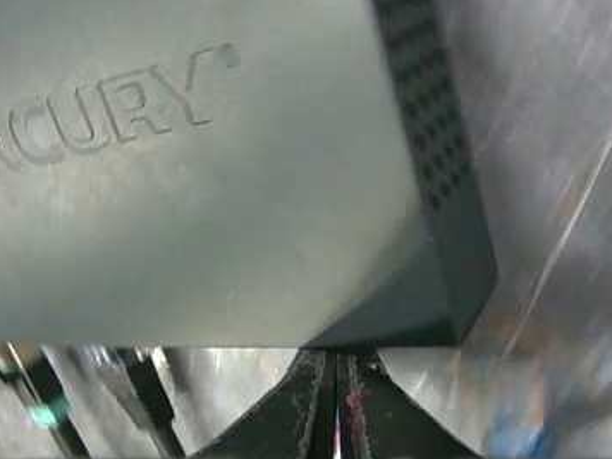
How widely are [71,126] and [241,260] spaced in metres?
0.042

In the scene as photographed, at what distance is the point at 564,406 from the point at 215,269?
0.246ft

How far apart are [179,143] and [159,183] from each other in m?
0.010

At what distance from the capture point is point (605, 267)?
0.116 meters

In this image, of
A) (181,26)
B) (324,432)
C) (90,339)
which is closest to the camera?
(324,432)

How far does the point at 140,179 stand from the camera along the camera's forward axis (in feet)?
0.422

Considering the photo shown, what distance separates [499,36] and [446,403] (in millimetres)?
79

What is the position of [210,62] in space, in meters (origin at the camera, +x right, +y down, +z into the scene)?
(-0.015, -0.027, 0.111)

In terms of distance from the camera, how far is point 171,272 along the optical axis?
0.443 feet

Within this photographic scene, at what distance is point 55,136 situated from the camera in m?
0.135

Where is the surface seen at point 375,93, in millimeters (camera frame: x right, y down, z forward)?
(10, -20, 100)

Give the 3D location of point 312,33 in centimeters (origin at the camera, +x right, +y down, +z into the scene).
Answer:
(0.1, -2.9, 10.1)

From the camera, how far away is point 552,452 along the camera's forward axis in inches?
5.45

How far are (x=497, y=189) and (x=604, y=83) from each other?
26 millimetres

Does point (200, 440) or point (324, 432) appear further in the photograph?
point (200, 440)

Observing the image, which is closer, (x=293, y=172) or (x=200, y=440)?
(x=293, y=172)

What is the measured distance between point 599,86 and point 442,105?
25 mm

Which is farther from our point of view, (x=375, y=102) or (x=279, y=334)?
(x=279, y=334)

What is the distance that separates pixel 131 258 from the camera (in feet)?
0.455

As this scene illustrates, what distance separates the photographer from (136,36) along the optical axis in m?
0.115

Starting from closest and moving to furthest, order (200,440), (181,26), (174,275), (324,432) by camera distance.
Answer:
(324,432)
(181,26)
(174,275)
(200,440)

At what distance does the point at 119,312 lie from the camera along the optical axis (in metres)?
0.148

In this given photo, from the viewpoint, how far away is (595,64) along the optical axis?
10.4cm
